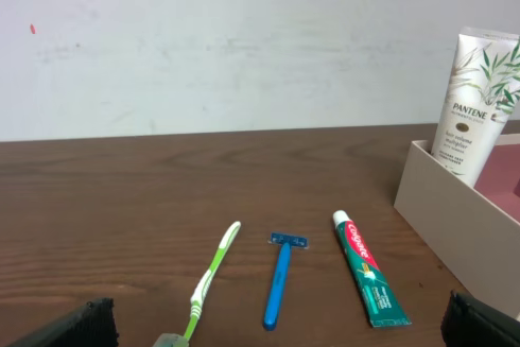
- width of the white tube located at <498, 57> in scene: 62 millimetres.
